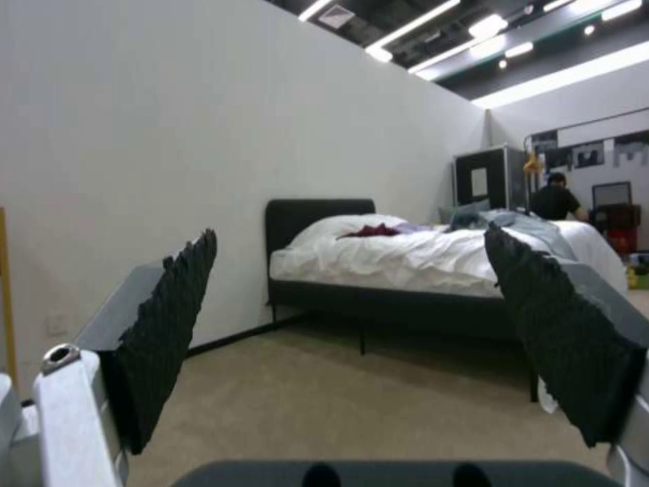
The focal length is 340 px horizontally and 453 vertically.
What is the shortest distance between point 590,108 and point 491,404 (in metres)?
5.046

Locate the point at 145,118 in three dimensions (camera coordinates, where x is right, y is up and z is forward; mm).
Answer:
(-1212, 633, 2251)

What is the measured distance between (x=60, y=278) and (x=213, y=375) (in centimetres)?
96.8

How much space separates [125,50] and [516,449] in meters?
2.669

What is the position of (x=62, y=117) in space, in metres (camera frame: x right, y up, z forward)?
(-1.531, 0.554, 1.940)

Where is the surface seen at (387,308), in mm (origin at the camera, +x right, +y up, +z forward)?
(376, -292, 2006)

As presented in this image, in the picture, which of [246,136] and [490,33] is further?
[490,33]

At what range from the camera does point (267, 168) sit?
2.900 metres

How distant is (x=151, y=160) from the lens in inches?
89.47

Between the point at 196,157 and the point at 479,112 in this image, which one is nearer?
the point at 196,157

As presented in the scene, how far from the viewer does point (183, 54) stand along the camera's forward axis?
2435 millimetres

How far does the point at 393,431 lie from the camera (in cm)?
133.7

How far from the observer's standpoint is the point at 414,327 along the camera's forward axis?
1894 mm

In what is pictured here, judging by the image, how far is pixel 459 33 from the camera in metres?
6.644

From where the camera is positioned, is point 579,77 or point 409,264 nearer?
point 409,264

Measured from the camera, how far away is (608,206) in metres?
4.253

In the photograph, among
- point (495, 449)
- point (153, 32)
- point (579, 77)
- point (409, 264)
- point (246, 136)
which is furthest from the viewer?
point (579, 77)

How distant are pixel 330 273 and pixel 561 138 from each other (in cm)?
386.0

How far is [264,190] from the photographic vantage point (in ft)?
9.444

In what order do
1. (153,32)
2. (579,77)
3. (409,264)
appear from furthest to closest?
(579,77)
(153,32)
(409,264)

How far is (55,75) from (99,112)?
9.50 inches

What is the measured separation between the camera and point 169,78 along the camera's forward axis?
2.364 meters

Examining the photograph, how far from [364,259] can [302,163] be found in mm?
1316
